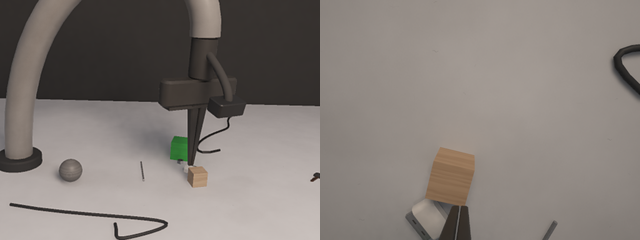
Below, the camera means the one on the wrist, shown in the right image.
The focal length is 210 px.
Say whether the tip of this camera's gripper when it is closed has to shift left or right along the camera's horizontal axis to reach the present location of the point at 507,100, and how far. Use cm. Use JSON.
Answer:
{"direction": "right", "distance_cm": 3.5}

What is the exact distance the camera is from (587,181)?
0.595ft

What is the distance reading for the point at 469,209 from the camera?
184mm

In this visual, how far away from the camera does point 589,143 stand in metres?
0.175

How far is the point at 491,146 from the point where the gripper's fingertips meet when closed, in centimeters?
5.3

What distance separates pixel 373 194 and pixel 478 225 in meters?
0.093

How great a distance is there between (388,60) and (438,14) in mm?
50

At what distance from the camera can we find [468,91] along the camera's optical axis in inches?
6.43

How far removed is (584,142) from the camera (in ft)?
0.571

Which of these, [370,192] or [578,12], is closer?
[578,12]

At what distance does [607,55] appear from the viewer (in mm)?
161

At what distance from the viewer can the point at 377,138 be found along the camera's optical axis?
0.554 feet

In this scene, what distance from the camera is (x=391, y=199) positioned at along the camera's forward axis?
18.0 centimetres

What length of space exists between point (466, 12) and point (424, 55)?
1.70 inches

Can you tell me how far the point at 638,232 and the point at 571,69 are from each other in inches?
6.35

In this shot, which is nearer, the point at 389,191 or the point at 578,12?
the point at 578,12

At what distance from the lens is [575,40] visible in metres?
0.158

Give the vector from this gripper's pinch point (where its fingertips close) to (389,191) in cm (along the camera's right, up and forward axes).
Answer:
(-6.2, 0.1, 3.2)

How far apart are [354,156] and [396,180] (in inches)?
1.51

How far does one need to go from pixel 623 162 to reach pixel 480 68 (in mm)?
142

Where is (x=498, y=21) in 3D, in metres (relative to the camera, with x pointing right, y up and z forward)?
(0.013, 0.071, 0.154)

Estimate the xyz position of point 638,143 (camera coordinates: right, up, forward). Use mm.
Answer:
(130, -19, 176)

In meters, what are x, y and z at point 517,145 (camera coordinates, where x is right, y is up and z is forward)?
(0.030, -0.021, 0.173)
